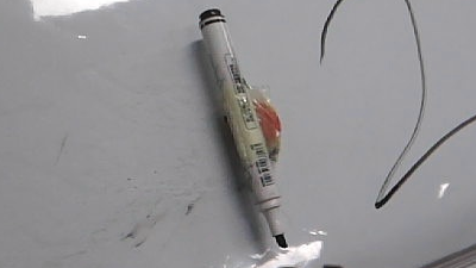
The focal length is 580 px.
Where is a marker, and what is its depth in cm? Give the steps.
Pixel: (238, 103)
Edges: (209, 9), (281, 247)
Apparent span = √((281 − 209)² + (247 − 9)²) = 249 px
Physical span ≈ 13.6 cm
Depth = focal length × physical span ÷ apparent span = 580 × 13.6 ÷ 249 = 31.7 cm
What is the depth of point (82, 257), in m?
0.291
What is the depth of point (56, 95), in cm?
30.5
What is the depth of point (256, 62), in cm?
35.0
